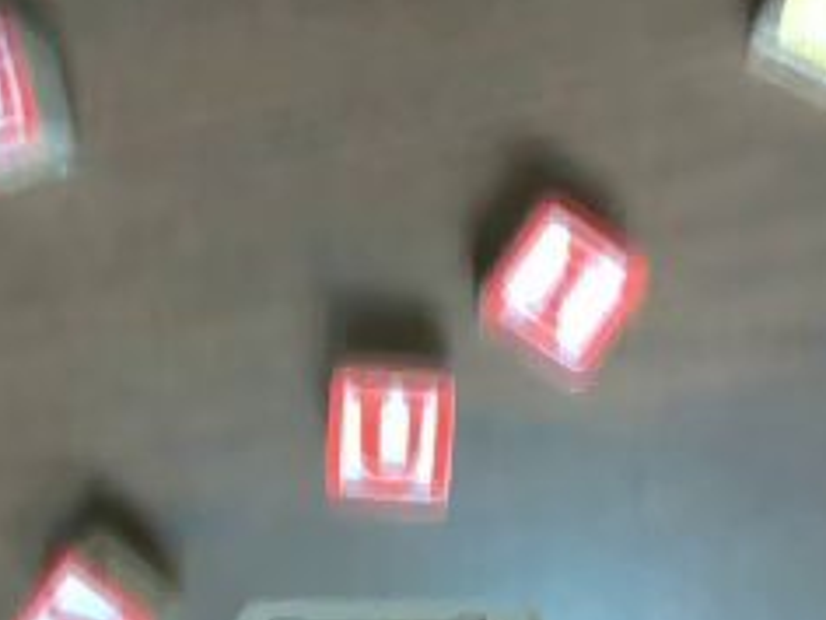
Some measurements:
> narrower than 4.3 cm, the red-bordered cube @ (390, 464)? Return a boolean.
true
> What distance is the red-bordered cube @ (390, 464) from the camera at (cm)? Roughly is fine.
28 cm
